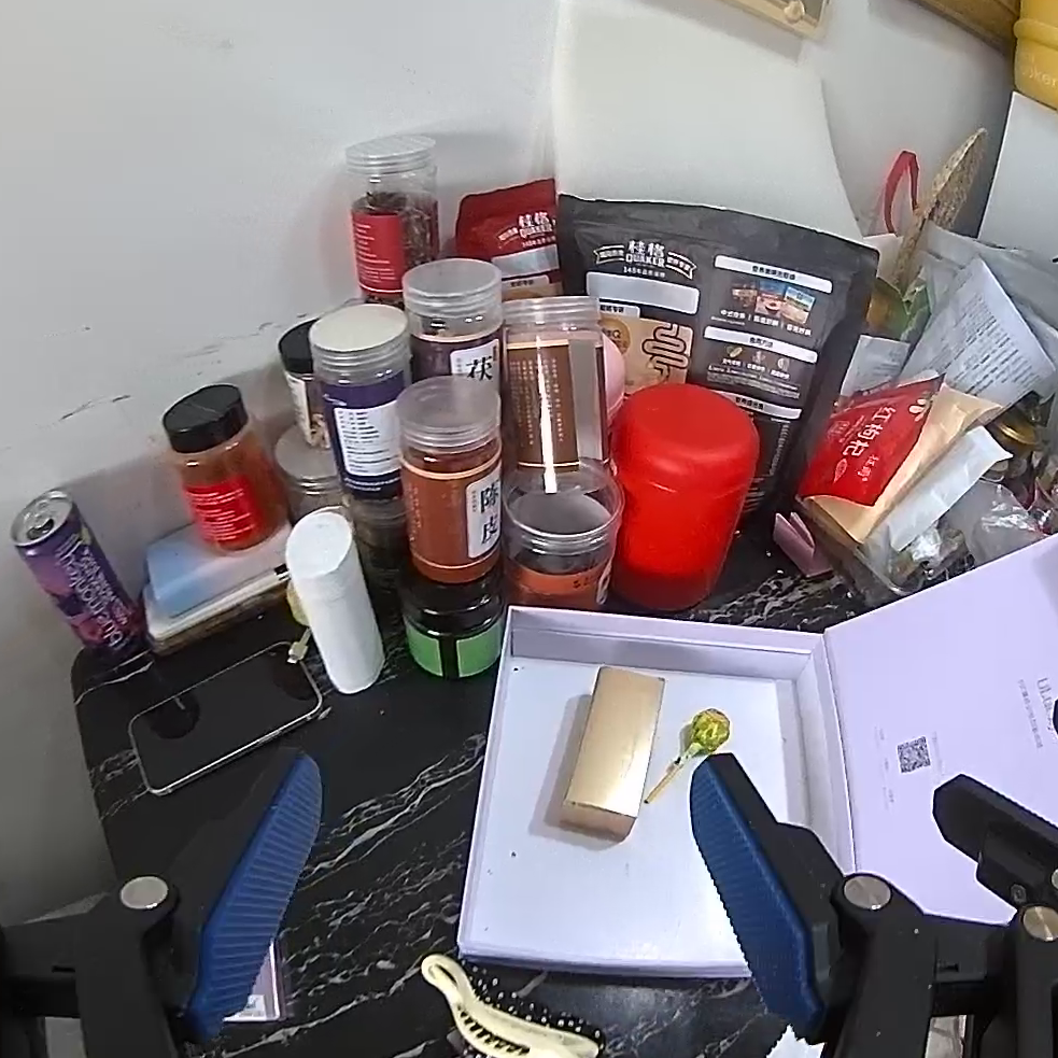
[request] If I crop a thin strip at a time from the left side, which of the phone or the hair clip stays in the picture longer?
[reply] the hair clip
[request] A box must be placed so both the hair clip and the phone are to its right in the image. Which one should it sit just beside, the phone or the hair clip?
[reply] the phone
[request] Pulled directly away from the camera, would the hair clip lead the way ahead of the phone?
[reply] no
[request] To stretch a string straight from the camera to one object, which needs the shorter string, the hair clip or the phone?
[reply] the hair clip
